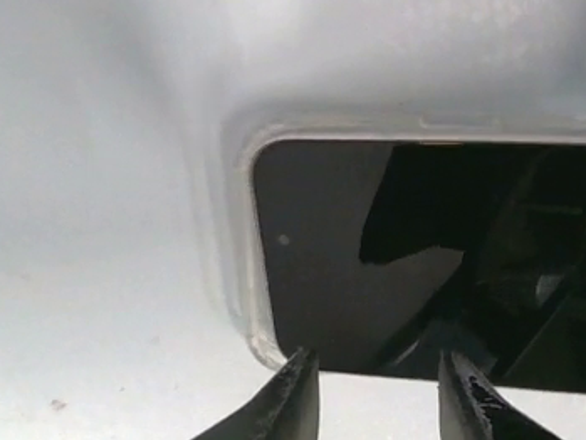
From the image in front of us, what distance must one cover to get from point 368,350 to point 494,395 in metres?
0.09

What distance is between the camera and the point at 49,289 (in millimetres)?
187

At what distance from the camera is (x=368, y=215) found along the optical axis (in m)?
0.18

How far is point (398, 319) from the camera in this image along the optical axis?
192 millimetres

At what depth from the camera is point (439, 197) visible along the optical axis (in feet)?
0.58

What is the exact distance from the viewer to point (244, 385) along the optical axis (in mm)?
201

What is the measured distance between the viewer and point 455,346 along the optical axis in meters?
0.19

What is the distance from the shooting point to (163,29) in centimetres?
16.6

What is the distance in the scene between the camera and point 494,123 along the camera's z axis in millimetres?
176

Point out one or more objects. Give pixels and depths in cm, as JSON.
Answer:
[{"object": "phone screen", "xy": [516, 271], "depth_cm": 18.1}]

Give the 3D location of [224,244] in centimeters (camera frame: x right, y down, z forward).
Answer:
(-1.9, 0.7, 18.6)

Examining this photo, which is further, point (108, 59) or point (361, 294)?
point (361, 294)

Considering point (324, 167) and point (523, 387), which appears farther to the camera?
point (523, 387)

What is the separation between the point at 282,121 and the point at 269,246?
0.03 m

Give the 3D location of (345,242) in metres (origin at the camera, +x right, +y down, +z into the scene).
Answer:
(0.015, 0.006, 0.183)

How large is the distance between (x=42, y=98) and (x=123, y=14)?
28 millimetres

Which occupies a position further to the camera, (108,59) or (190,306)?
(190,306)

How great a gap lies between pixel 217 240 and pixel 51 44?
6.1 cm
